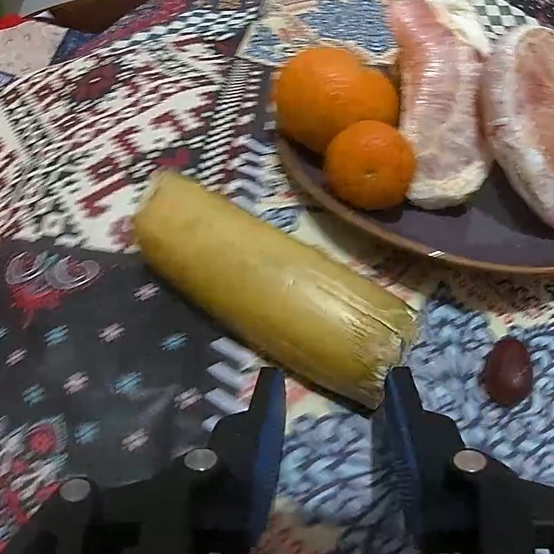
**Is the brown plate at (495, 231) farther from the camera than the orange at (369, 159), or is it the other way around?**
brown plate

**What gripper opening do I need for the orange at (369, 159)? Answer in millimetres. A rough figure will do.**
35

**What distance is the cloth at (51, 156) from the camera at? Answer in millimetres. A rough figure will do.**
174

